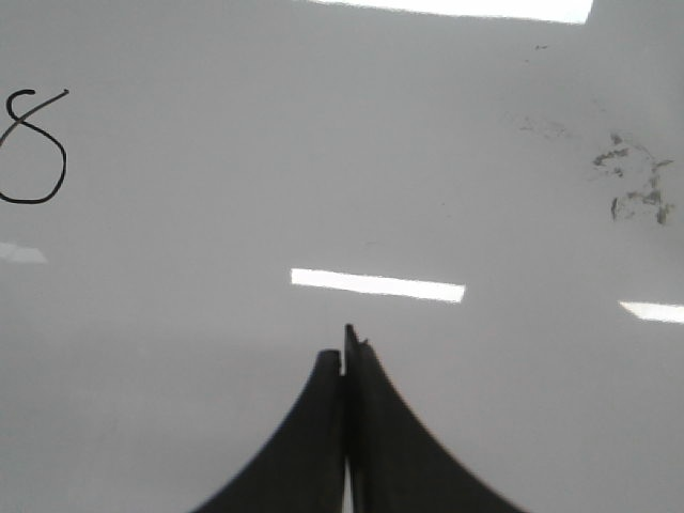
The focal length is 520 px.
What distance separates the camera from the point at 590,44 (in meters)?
0.359

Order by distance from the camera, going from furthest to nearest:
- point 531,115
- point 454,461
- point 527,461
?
point 531,115 > point 527,461 > point 454,461

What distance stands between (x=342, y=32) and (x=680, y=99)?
0.231 metres

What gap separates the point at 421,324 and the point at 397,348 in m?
0.022

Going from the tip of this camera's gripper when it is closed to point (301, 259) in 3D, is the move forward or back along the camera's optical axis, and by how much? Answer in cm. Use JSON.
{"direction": "forward", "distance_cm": 22.2}

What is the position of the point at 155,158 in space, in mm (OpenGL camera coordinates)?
(-119, 56, -345)

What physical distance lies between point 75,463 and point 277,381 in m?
0.130

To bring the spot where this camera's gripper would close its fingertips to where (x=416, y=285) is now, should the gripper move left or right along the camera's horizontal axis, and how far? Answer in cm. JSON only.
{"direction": "right", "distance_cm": 4.7}

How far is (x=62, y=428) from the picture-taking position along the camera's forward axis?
0.324 meters

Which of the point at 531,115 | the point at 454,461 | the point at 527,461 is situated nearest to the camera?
the point at 454,461

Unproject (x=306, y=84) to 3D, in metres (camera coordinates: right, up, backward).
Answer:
(-0.022, 0.106, -0.352)

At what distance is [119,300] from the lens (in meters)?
0.333

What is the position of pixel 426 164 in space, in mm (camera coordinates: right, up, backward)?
(58, 53, -347)

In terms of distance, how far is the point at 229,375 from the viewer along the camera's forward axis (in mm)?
329

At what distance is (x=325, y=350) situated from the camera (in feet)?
1.080

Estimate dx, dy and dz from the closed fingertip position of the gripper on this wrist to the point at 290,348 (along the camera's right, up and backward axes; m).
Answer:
(-0.034, -0.034, -0.216)

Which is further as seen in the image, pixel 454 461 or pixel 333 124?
pixel 333 124

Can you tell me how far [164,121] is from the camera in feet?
1.140

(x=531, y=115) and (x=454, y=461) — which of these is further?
(x=531, y=115)

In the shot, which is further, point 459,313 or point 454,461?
point 459,313

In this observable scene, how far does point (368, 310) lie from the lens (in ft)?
1.100

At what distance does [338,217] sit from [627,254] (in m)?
0.188

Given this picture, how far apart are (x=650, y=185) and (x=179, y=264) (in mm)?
310

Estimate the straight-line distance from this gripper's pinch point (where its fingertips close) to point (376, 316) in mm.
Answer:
220

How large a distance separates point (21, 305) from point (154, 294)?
0.269ft

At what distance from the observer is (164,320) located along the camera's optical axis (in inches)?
13.09

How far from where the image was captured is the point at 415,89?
0.353 meters
